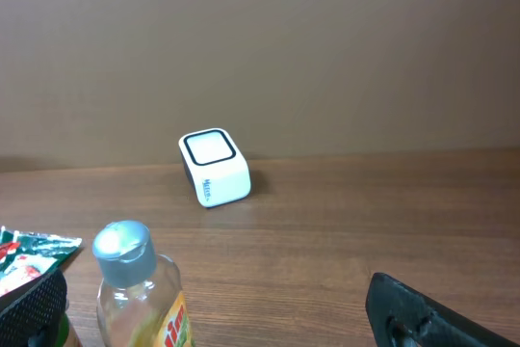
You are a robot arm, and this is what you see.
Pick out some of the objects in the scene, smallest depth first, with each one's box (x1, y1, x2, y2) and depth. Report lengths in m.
1. clear plastic bottle: [92, 221, 195, 347], 0.175 m
2. white cube device: [179, 128, 251, 207], 0.480 m

